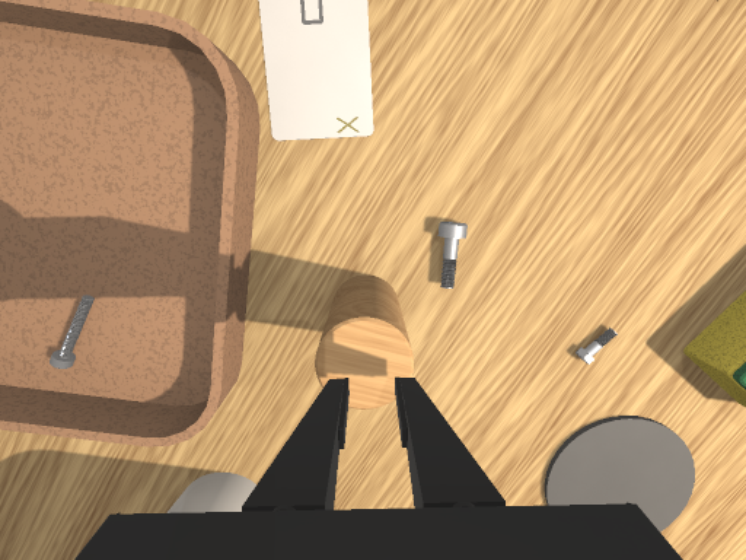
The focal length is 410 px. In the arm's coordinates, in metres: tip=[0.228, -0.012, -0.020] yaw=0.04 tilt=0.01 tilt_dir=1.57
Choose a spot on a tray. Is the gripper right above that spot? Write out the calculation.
Tray: pixel (121, 220)
Spot straight below the gripper: (371, 372)
Offset right in the picture: about -0.136 m
Offset up in the picture: about 0.055 m
Picture right, in the arm's axes = (cos(yaw), sin(yaw)) = (cos(0.04), sin(0.04)) = (0.999, 0.040)
Picture up, in the arm's axes = (-sin(yaw), cos(yaw)) = (-0.040, 0.999)
Move = offset right * picture right + offset up * picture up = -0.136 * (0.999, 0.040) + 0.055 * (-0.040, 0.999) = (-0.138, 0.050) m
New position = tip + move = (0.228, -0.012) + (-0.138, 0.050) = (0.090, 0.038) m
Distance to move = sqrt((-0.138)^2 + 0.050^2) = 0.147 m
Lined up (within 0.02 m)? 0.147 >= 0.02, so no
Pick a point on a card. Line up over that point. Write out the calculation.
Card: pixel (318, 67)
Spot straight below the gripper: (371, 372)
Offset right in the picture: about -0.025 m
Offset up in the picture: about 0.132 m
Picture right, in the arm's axes = (cos(yaw), sin(yaw)) = (cos(0.04), sin(0.04)) = (0.999, 0.040)
Picture up, in the arm's axes = (-sin(yaw), cos(yaw)) = (-0.040, 0.999)
Move = offset right * picture right + offset up * picture up = -0.025 * (0.999, 0.040) + 0.132 * (-0.040, 0.999) = (-0.030, 0.131) m
New position = tip + move = (0.228, -0.012) + (-0.030, 0.131) = (0.198, 0.119) m
Distance to move = sqrt((-0.030)^2 + 0.131^2) = 0.134 m
Lined up before the move (within 0.02 m)? 0.134 >= 0.02, so no
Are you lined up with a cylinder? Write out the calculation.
Cylinder: pixel (364, 341)
Spot straight below the gripper: (371, 372)
Offset right in the picture: about -0.002 m
Offset up in the picture: about 0.013 m
Picture right, in the arm's axes = (cos(yaw), sin(yaw)) = (cos(0.04), sin(0.04)) = (0.999, 0.040)
Picture up, in the arm's axes = (-sin(yaw), cos(yaw)) = (-0.040, 0.999)
Move = offset right * picture right + offset up * picture up = -0.002 * (0.999, 0.040) + 0.013 * (-0.040, 0.999) = (-0.003, 0.013) m
New position = tip + move = (0.228, -0.012) + (-0.003, 0.013) = (0.225, 0.001) m
Distance to move = sqrt((-0.003)^2 + 0.013^2) = 0.013 m
Lined up (within 0.02 m)? 0.013 < 0.02, so yes
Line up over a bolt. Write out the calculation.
Bolt: pixel (450, 250)
Spot straight below the gripper: (371, 372)
Offset right in the picture: about 0.044 m
Offset up in the picture: about 0.037 m
Picture right, in the arm's axes = (cos(yaw), sin(yaw)) = (cos(0.04), sin(0.04)) = (0.999, 0.040)
Picture up, in the arm's axes = (-sin(yaw), cos(yaw)) = (-0.040, 0.999)
Move = offset right * picture right + offset up * picture up = 0.044 * (0.999, 0.040) + 0.037 * (-0.040, 0.999) = (0.042, 0.039) m
New position = tip + move = (0.228, -0.012) + (0.042, 0.039) = (0.270, 0.027) m
Distance to move = sqrt(0.042^2 + 0.039^2) = 0.057 m
Lined up before the move (within 0.02 m)? 0.057 >= 0.02, so no
